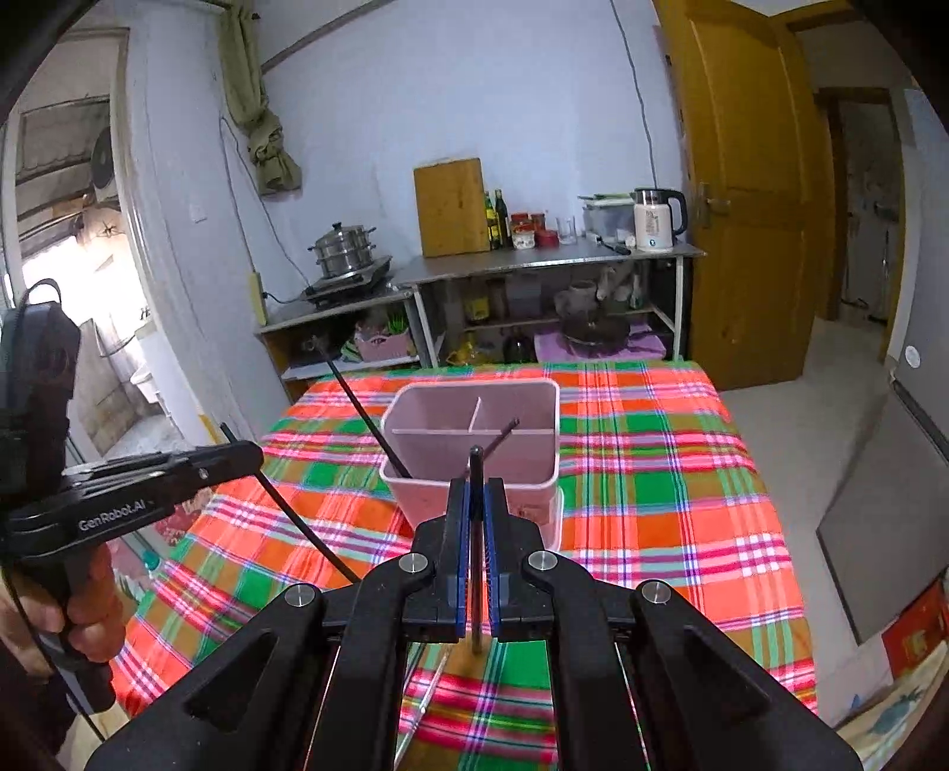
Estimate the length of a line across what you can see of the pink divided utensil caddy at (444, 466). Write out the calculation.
True size ≈ 15.2 cm
Opposite edges: (380, 469), (558, 463)
Size in pixels = √((558 - 380)² + (469 - 463)²) = 178 px
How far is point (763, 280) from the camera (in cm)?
118.1
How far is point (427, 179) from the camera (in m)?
1.433
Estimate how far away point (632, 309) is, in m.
1.522
